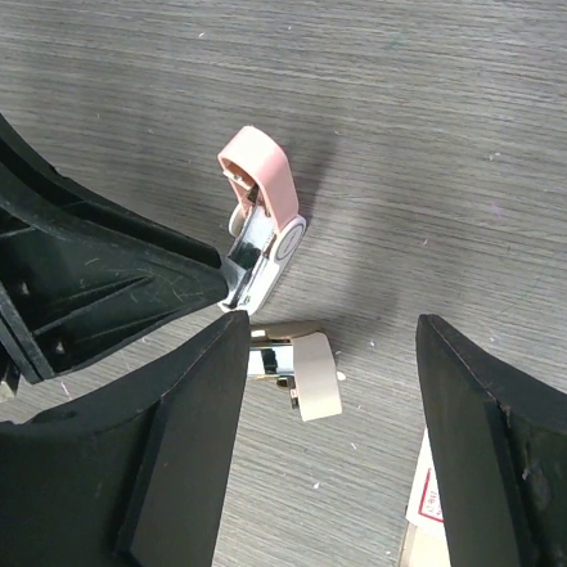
Based on this wrist cam shot, is the beige stapler at (302,378) left of where the TCP is now?

Yep.

distance camera the beige stapler at (302,378)
[inches]

Approximately 7.1 inches.

